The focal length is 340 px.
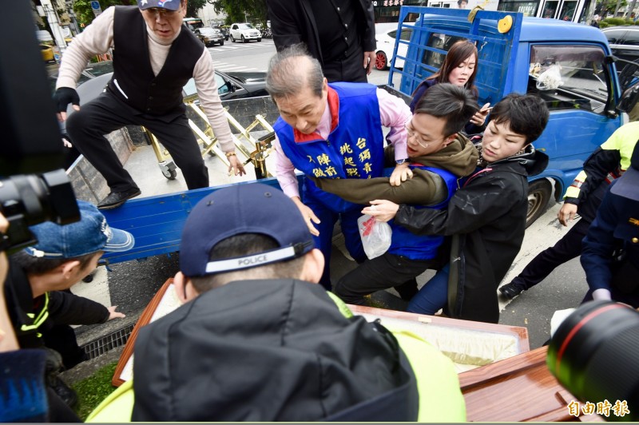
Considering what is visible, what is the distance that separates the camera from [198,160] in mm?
2760

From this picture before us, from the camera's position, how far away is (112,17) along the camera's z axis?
2316 mm

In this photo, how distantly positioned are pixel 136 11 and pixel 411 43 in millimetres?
2838

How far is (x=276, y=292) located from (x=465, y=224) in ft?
4.32

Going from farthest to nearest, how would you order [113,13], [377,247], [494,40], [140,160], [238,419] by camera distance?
1. [140,160]
2. [494,40]
3. [113,13]
4. [377,247]
5. [238,419]

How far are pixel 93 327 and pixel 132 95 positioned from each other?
1.75m

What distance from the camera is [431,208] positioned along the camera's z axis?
5.75ft

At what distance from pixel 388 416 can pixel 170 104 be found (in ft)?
9.01

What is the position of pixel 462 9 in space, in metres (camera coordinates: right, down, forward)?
(1.34, -1.89, 3.20)

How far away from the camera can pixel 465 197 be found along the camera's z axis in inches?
65.8

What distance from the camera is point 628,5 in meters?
22.5

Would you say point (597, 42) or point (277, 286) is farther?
point (597, 42)

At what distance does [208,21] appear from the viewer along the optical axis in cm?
4222

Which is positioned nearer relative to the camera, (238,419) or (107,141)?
(238,419)

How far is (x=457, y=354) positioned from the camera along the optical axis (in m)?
1.56

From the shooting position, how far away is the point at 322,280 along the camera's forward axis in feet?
8.22

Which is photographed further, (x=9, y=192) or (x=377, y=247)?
(x=377, y=247)

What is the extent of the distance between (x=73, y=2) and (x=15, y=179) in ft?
86.1

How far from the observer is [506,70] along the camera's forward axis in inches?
107

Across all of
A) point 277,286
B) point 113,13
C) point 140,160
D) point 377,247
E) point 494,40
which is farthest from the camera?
point 140,160

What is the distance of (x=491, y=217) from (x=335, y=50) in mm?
1991

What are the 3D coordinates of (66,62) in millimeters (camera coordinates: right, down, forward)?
(-1729, -1024, 2350)

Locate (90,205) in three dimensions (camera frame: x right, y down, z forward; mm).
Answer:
(-1134, -34, 1702)
